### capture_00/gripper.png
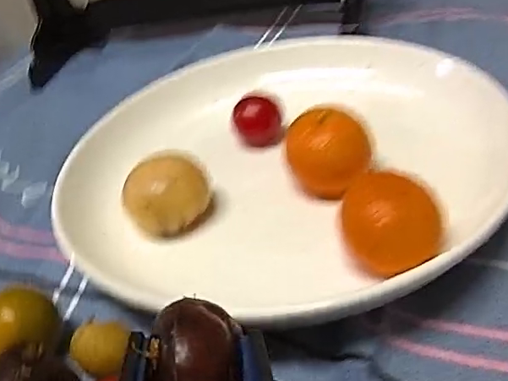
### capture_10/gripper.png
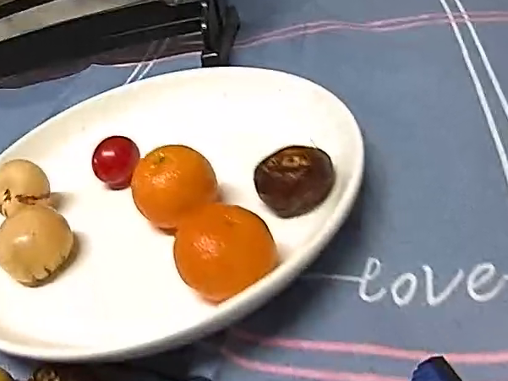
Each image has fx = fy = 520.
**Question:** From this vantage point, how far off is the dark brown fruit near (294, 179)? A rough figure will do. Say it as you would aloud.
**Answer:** twenty-six centimetres

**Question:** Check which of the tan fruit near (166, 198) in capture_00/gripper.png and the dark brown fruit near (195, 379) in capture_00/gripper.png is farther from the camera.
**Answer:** the tan fruit

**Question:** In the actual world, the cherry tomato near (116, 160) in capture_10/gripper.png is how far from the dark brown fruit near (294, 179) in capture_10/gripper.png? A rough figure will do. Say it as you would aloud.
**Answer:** twelve centimetres

